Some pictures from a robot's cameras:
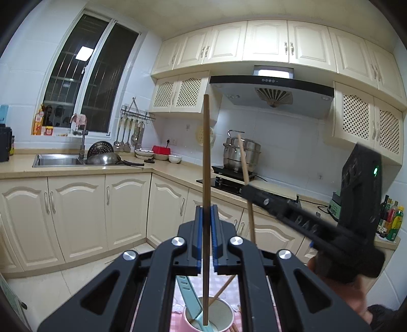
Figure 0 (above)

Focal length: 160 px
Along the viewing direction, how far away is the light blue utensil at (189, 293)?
19.0cm
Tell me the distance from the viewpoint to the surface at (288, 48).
77.2cm
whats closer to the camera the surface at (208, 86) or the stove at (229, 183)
the stove at (229, 183)
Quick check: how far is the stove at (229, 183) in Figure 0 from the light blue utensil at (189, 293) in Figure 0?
96.1cm
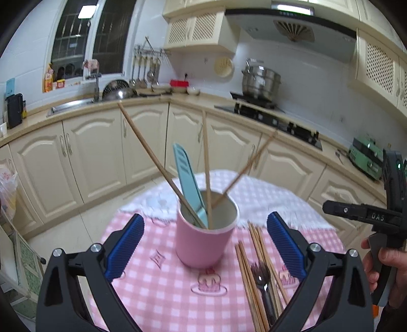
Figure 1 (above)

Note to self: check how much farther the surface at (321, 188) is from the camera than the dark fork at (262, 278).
47.9cm
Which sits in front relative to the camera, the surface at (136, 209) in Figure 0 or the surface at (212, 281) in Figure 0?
the surface at (212, 281) in Figure 0
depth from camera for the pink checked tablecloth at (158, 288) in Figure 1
17.6cm
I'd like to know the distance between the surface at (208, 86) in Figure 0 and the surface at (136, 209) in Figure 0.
126.8cm
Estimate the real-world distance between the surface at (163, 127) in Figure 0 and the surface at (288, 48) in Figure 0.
169.8cm
